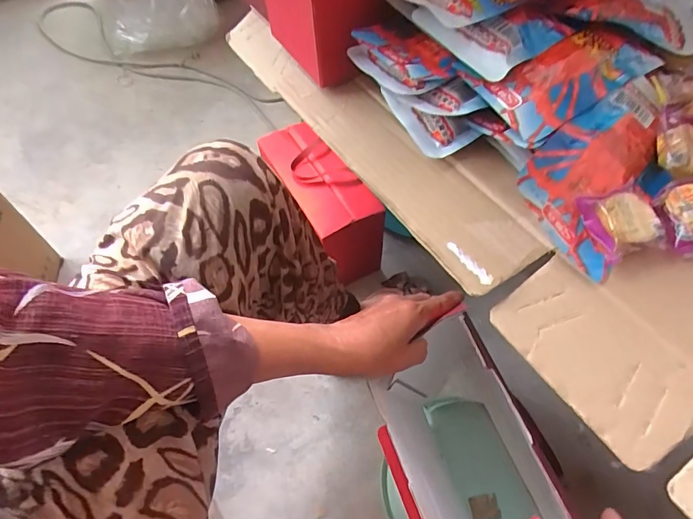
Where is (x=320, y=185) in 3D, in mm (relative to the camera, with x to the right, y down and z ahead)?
(-45, -127, 754)

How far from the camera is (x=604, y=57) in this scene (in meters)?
0.385

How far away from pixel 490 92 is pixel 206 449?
0.399 metres

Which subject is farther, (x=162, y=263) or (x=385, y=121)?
(x=385, y=121)

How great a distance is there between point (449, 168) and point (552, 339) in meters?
0.164

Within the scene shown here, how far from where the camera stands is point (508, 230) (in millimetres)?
353

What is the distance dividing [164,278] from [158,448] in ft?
0.457

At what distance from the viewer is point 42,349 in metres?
0.255

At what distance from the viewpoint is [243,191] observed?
1.236 feet

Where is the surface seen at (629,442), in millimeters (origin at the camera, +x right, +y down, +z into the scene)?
(181, 117, 281)

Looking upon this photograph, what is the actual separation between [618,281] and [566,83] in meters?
0.172

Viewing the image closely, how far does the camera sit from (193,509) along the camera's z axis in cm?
36.7

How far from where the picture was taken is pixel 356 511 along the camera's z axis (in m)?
0.657

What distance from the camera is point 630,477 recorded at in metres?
0.653

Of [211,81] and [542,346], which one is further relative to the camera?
[211,81]

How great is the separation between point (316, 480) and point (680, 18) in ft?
2.394

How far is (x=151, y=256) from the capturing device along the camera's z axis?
1.114 feet

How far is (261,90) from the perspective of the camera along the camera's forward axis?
1.163 m

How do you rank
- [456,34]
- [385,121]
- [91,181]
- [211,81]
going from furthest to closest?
[211,81], [91,181], [385,121], [456,34]

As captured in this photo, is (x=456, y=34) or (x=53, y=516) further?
(x=456, y=34)

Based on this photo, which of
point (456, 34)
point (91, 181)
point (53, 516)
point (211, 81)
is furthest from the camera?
point (211, 81)

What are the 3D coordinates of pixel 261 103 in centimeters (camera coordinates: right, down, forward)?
(-23.5, -43.1, 121.8)

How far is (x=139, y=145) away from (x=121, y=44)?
52.2cm
